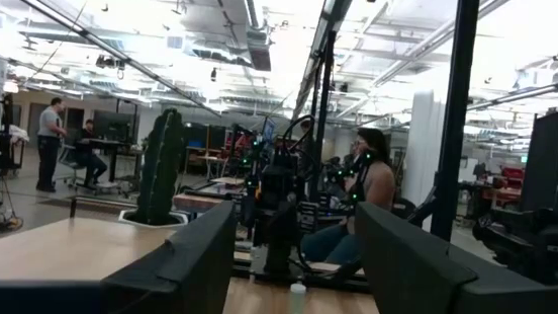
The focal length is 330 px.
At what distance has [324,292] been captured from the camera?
0.72 meters

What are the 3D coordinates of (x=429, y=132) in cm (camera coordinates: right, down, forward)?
(209.1, -34.4, 459.9)

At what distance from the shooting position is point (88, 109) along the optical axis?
510.0cm

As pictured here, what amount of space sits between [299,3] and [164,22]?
2.05m

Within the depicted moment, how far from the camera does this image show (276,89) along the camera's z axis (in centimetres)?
530.5

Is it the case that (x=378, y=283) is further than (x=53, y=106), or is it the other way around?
(x=53, y=106)

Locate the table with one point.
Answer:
(58, 253)

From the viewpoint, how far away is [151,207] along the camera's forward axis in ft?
1.97

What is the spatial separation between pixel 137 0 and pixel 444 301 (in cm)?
493.3

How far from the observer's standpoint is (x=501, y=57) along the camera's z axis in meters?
4.26

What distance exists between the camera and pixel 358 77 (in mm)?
5137

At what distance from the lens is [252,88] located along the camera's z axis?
5.33 meters

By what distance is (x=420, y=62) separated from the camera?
15.458 ft

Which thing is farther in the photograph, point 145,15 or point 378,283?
point 145,15

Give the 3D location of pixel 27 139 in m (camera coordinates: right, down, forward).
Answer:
(-3.760, -0.265, 4.779)

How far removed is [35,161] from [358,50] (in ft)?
16.92

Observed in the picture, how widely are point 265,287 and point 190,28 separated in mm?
4817

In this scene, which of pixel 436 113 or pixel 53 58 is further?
pixel 53 58
